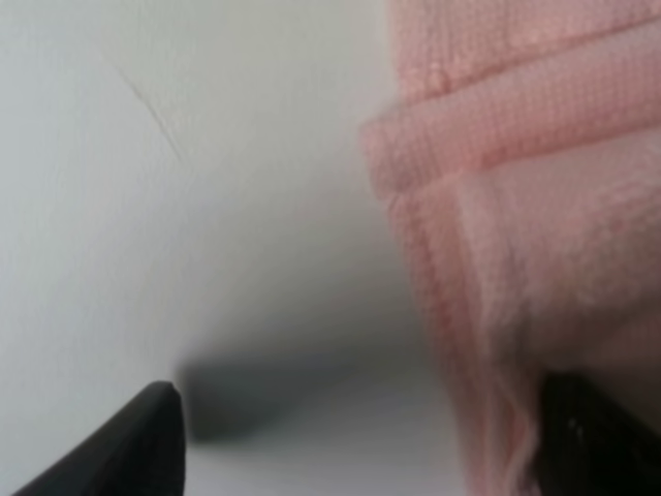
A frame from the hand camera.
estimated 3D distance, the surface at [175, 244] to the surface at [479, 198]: 51 mm.
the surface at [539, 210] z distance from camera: 97 mm.
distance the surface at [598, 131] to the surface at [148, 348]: 83 mm.
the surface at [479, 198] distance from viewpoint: 100 mm.
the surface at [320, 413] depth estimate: 118 mm.
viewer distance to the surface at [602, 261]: 95 mm.
